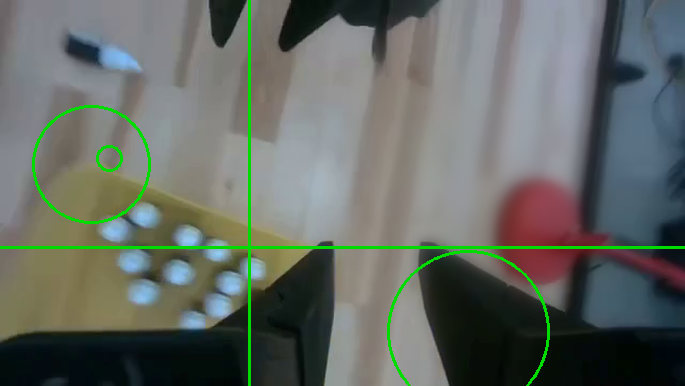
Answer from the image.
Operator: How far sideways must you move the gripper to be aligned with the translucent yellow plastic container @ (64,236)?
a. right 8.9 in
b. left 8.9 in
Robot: b
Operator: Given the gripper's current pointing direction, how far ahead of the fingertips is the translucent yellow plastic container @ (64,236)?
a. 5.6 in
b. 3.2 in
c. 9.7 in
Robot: a
